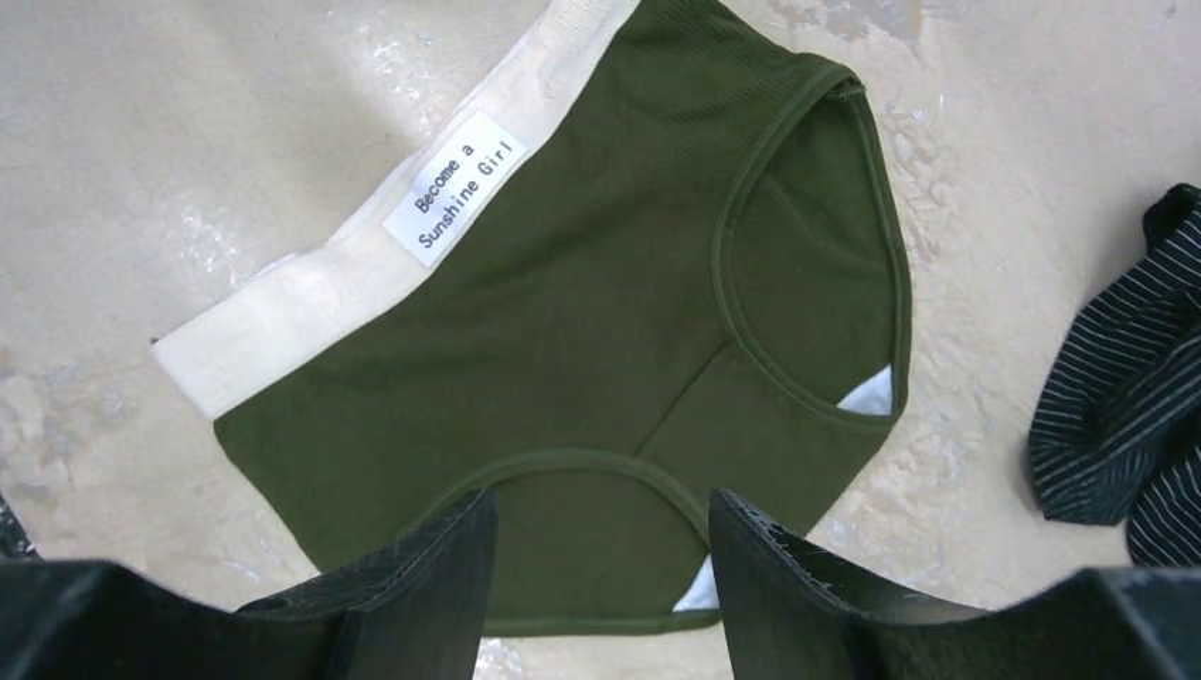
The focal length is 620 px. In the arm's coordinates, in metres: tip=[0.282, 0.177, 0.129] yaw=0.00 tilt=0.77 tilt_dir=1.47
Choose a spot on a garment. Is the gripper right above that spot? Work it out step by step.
Garment: at (615, 364)
Where the gripper would land: (573, 440)
Error right in the picture ≈ 0.018 m
Error up in the picture ≈ 0.032 m
Picture right, in the arm's axes = (cos(yaw), sin(yaw)) = (cos(0.00), sin(0.00)) = (1.000, 0.000)
Picture up, in the arm's axes = (-sin(yaw), cos(yaw)) = (0.000, 1.000)
Move = error right * picture right + error up * picture up = 0.018 * (1.000, 0.000) + 0.032 * (0.000, 1.000) = (0.018, 0.032) m
Goal = tip + move = (0.282, 0.177) + (0.018, 0.032) = (0.300, 0.209) m
Distance to move = sqrt(0.018^2 + 0.032^2) = 0.037 m
Lined up (within 0.02 m)? 0.037 >= 0.02, so no
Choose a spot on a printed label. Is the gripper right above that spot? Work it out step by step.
Printed label: at (456, 183)
Where the gripper would land: (573, 440)
Error right in the picture ≈ -0.050 m
Error up in the picture ≈ 0.109 m
Picture right, in the arm's axes = (cos(yaw), sin(yaw)) = (cos(0.00), sin(0.00)) = (1.000, 0.000)
Picture up, in the arm's axes = (-sin(yaw), cos(yaw)) = (0.000, 1.000)
Move = error right * picture right + error up * picture up = -0.050 * (1.000, 0.000) + 0.109 * (0.000, 1.000) = (-0.050, 0.109) m
Goal = tip + move = (0.282, 0.177) + (-0.050, 0.109) = (0.232, 0.286) m
Distance to move = sqrt((-0.050)^2 + 0.109^2) = 0.120 m
Lined up (within 0.02 m)? 0.120 >= 0.02, so no
